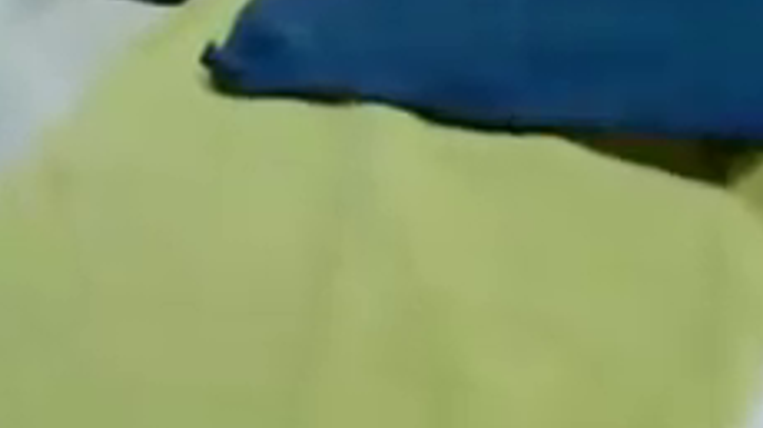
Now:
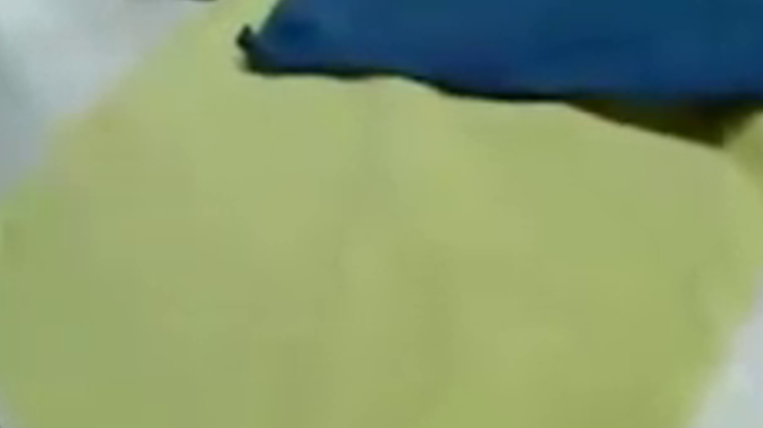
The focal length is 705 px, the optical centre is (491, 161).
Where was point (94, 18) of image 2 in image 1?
[48, 23]
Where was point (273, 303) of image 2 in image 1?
[267, 353]
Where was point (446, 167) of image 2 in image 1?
[439, 202]
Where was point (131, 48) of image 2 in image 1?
[88, 57]
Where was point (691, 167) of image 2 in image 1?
[697, 206]
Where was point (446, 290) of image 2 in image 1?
[451, 340]
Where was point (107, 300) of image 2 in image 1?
[87, 346]
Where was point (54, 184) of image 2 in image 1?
[18, 211]
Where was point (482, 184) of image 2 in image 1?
[480, 222]
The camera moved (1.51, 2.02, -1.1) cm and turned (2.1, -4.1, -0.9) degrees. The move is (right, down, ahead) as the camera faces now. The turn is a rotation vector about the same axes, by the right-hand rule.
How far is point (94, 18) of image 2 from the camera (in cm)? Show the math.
Same point in image 1: (48, 23)
Lens distortion: too large to triangulate
Estimated depth ≈ 47.5 cm
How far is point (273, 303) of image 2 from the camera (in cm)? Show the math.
Same point in image 1: (267, 353)
Lens distortion: too large to triangulate
Estimated depth ≈ 21.8 cm
